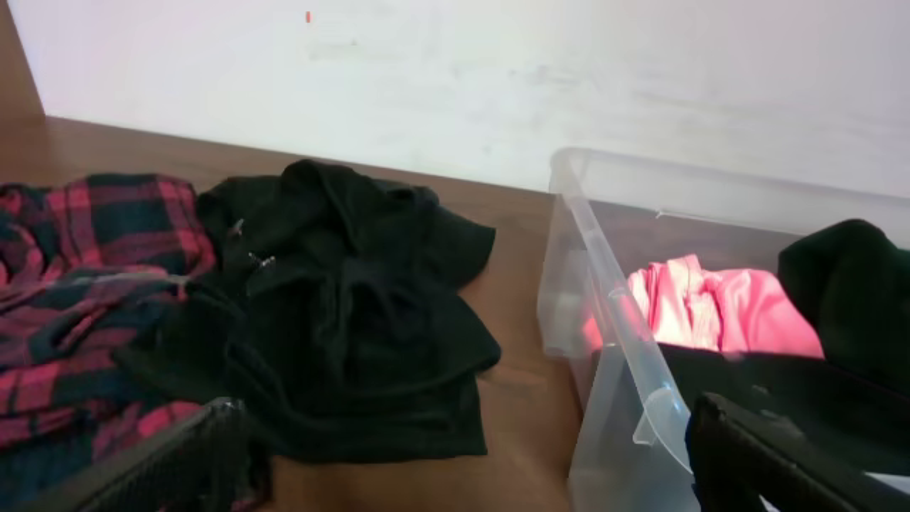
Assuming the fingertips can cover 20 centimeters in a straight line, is the bundled garment at (103, 235) close enough for them to reach?
[a] Yes
[b] No
b
Compared to the black garment at (330, 332), is the bundled garment at (103, 235) down or up on screen?
[a] up
[b] down
a
Would you say the claw sits to the left of the dark garment at (842, 268)?
[a] Yes
[b] No
a
Is the black garment at (330, 332) to the right or left of the gripper in the image?
[a] left
[b] right
a
